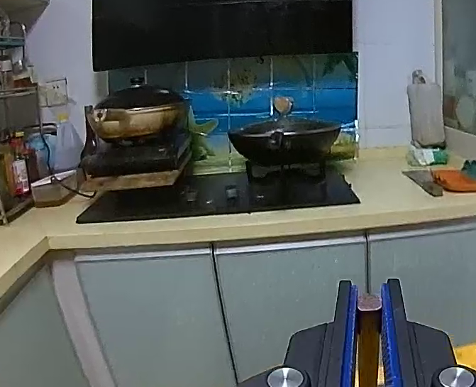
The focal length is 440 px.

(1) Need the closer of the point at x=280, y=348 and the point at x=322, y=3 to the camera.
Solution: The point at x=280, y=348.
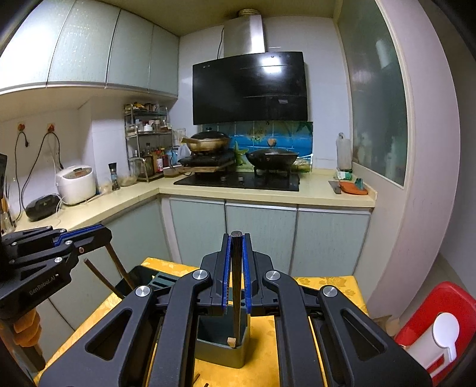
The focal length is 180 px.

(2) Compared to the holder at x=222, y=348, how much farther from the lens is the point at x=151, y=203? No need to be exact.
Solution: Approx. 0.82 meters.
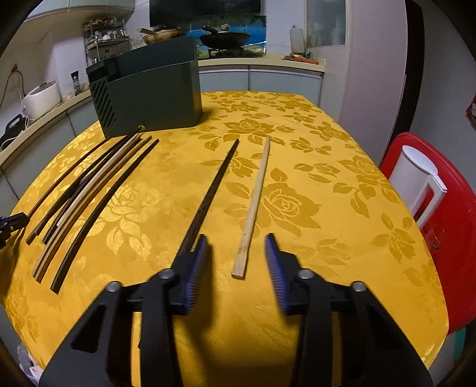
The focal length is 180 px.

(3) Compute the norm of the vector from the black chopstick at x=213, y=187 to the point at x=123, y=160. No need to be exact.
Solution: Approx. 0.14 meters.
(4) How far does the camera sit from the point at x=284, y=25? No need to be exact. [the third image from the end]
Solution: Approx. 1.27 meters.
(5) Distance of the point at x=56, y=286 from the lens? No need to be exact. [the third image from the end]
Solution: Approx. 1.07 meters.
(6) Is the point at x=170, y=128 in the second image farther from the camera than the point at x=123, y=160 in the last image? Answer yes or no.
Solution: Yes.
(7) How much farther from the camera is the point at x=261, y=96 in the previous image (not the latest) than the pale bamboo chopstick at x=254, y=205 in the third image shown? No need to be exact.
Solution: 0.94 meters.
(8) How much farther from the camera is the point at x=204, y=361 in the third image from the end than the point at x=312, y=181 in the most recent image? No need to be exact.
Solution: 0.92 meters.
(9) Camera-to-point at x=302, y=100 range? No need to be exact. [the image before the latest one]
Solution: Approx. 1.02 meters.
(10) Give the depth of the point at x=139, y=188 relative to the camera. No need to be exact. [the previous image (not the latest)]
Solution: Approx. 1.03 meters.
